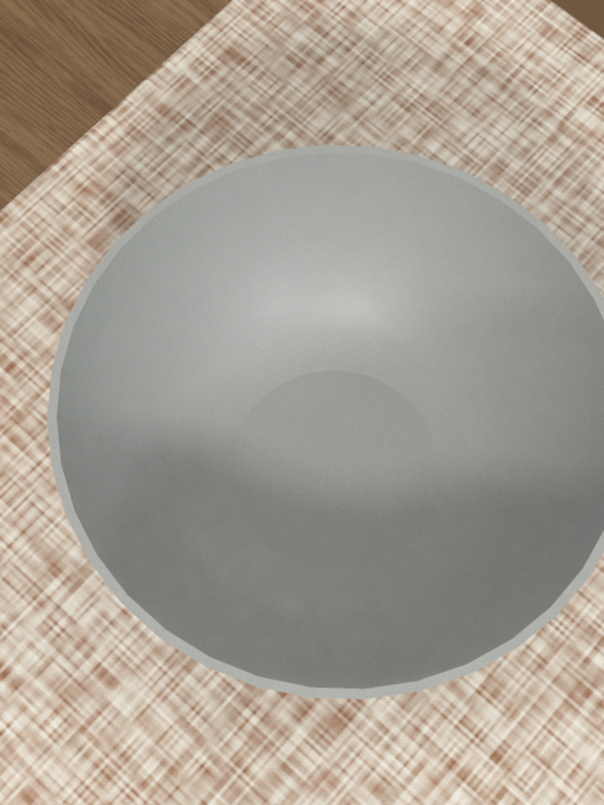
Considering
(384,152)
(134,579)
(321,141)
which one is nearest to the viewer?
(134,579)

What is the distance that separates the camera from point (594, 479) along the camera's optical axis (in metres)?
0.45

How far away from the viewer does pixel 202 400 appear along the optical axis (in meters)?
0.51

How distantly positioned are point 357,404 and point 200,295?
0.232 ft

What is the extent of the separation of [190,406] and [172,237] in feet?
0.21

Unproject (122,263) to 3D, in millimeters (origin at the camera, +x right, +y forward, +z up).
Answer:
(-60, 462, 46)

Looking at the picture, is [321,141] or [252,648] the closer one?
[252,648]

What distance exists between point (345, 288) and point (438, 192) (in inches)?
2.17

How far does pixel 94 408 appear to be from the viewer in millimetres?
466

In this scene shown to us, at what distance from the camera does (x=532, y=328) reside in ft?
1.59

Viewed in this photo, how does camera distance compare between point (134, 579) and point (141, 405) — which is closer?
point (134, 579)

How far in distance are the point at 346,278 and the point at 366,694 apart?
0.17m

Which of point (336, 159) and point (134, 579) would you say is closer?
point (134, 579)

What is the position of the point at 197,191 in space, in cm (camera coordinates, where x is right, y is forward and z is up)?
(-3.5, 46.6, 7.1)

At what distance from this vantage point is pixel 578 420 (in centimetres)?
47.0

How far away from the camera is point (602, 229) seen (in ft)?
1.78

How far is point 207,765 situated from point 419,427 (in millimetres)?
142

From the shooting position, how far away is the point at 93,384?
1.526 ft

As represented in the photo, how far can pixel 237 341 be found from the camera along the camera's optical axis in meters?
0.51

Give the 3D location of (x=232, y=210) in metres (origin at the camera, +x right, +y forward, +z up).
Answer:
(-0.024, 0.482, 0.067)

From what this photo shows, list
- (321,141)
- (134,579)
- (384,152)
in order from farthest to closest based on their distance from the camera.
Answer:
(321,141), (384,152), (134,579)

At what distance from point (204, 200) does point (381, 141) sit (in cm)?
11.2

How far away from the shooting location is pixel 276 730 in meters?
0.47
